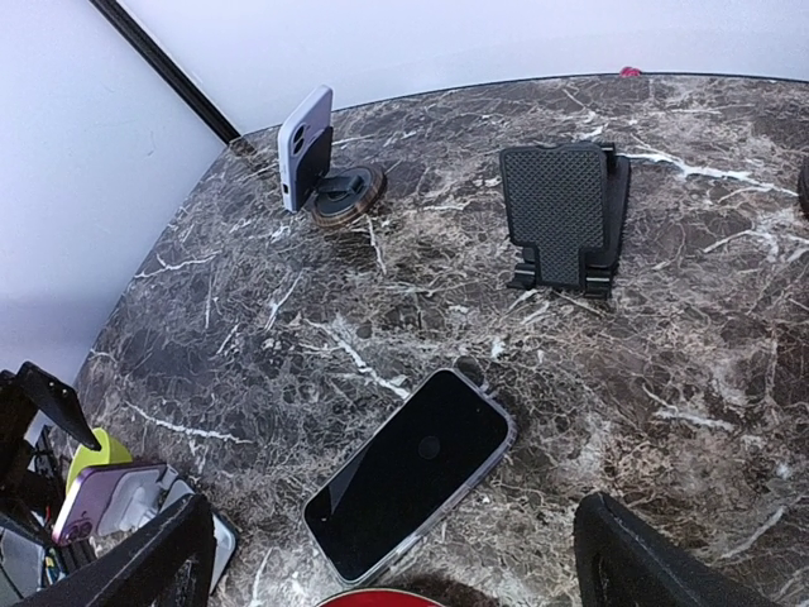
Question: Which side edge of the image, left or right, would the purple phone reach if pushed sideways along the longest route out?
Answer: right

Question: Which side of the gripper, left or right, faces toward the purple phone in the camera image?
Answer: left

